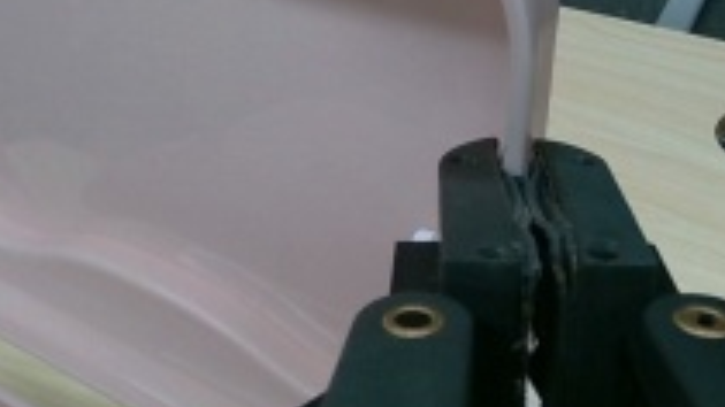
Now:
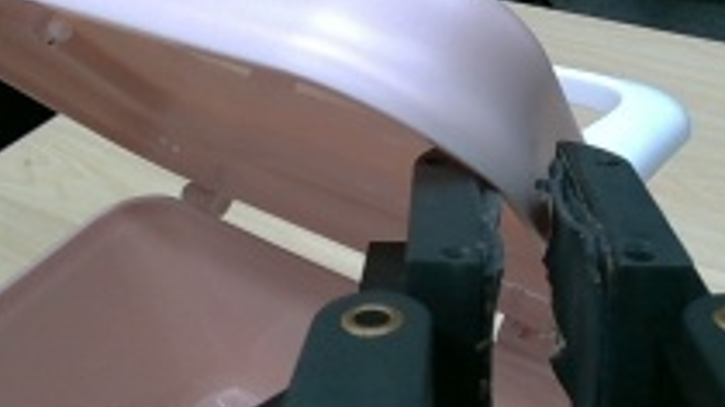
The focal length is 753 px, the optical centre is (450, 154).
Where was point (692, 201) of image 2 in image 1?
hidden
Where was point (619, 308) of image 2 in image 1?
on the gripper
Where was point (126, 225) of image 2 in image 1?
out of view
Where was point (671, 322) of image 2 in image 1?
on the gripper
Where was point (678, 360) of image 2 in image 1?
on the gripper
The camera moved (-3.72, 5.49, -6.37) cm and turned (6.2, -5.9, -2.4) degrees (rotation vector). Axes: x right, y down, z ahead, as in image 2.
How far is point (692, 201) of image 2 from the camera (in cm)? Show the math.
Match in image 1: hidden, so can't triangulate
Depth ≈ 45.0 cm
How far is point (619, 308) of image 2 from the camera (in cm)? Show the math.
Match in image 1: it moves with the camera, so can't triangulate
Depth ≈ 7.0 cm
